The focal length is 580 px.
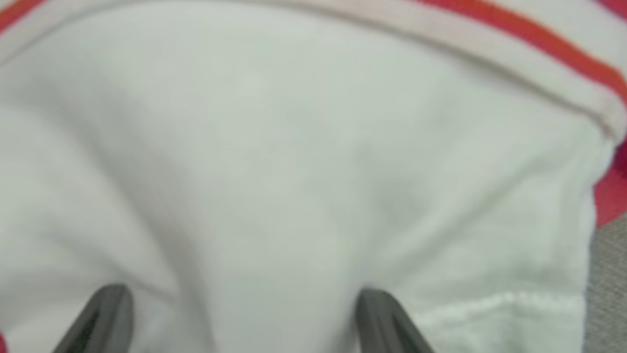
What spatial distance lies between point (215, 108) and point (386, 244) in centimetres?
4.1

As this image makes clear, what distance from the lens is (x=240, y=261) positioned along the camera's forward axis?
90 millimetres

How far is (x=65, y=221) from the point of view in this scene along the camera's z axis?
0.09m

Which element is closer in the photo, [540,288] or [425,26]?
[425,26]

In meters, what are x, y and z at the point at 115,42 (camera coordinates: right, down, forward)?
(-0.029, -0.020, 0.085)

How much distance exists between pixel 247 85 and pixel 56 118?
0.106 feet

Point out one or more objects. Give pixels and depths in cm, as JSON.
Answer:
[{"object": "garment", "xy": [234, 122], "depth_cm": 8.8}]

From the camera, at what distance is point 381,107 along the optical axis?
97 millimetres

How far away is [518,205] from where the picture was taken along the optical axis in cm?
11.1

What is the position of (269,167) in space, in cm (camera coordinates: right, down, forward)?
(-0.7, -0.1, 9.0)

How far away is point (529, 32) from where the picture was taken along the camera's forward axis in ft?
0.34

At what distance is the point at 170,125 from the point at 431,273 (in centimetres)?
6.0

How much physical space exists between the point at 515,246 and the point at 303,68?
0.05 metres

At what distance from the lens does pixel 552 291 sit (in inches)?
4.64

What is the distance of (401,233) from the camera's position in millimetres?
107

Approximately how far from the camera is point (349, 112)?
0.310 ft
